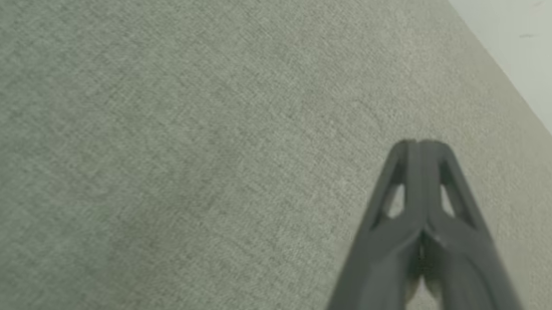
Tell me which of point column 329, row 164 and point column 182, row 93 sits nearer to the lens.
Point column 182, row 93
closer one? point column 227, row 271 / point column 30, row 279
Point column 30, row 279
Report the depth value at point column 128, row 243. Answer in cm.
Around 15.9 centimetres
